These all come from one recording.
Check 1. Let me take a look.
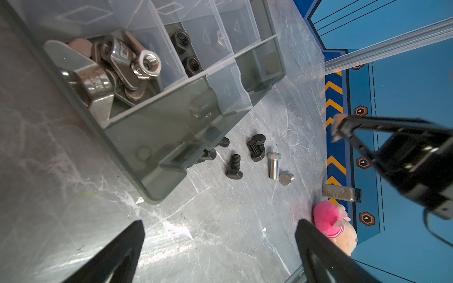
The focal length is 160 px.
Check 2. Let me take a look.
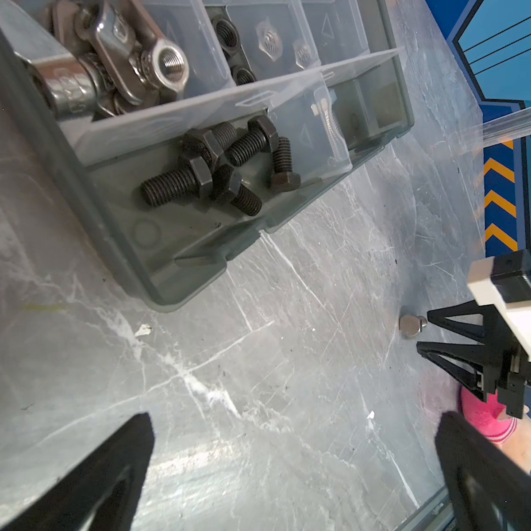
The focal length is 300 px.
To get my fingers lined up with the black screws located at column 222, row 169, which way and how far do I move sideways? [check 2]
left by 4.2 cm

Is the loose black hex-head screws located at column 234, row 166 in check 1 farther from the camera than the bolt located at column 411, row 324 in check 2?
no

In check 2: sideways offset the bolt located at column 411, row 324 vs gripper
right by 14.3 cm

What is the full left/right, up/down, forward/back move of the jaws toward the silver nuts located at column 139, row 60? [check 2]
left by 7.0 cm, up by 10.3 cm, forward by 10.0 cm

